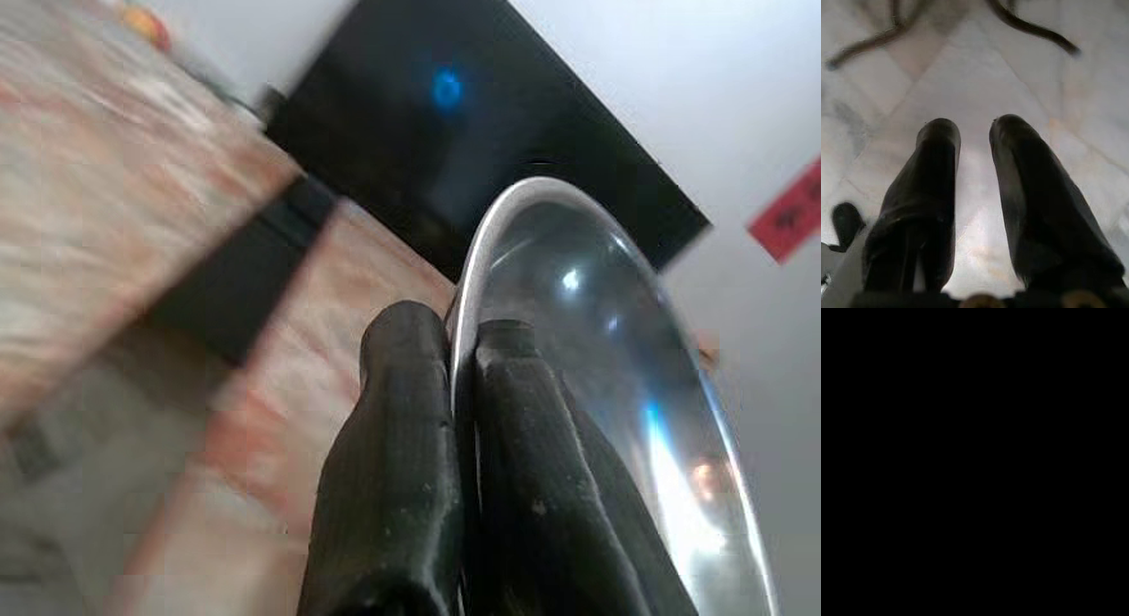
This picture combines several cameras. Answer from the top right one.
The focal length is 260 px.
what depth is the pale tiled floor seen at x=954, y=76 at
Approximately 67.6 centimeters.
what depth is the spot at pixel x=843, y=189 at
Approximately 64.9 centimeters.
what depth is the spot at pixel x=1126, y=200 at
Approximately 71.3 centimeters.
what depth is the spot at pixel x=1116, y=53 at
Approximately 79.5 centimeters.
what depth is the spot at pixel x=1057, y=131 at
Approximately 69.6 centimeters.
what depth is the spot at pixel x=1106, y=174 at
Approximately 70.8 centimeters.
